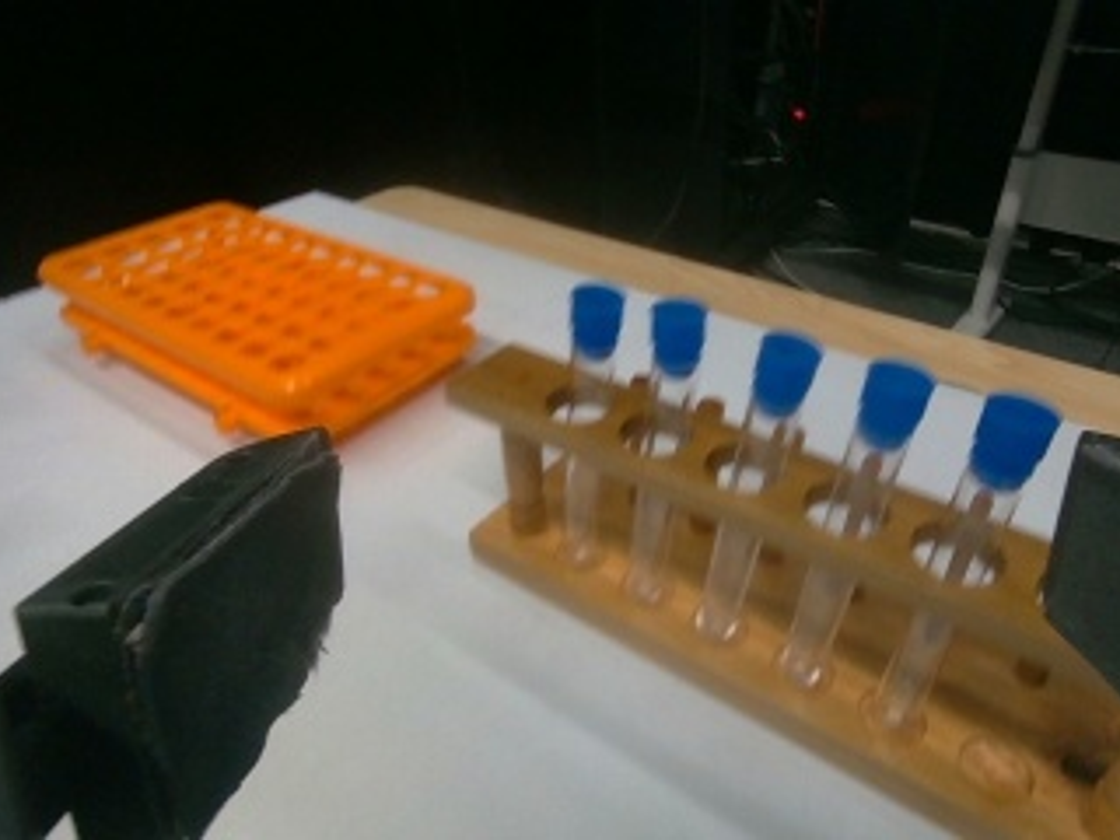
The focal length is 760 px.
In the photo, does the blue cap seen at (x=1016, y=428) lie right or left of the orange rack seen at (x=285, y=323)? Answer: Right
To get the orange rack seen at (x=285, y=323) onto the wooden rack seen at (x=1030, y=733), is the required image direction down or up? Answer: Down
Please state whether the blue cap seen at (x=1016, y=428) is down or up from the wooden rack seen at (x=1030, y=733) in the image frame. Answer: Up
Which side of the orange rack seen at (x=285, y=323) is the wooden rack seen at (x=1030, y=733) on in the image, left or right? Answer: Right
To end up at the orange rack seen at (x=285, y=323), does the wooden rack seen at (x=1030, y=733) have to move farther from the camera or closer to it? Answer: Farther
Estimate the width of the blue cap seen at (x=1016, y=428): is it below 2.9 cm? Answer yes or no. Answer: Yes
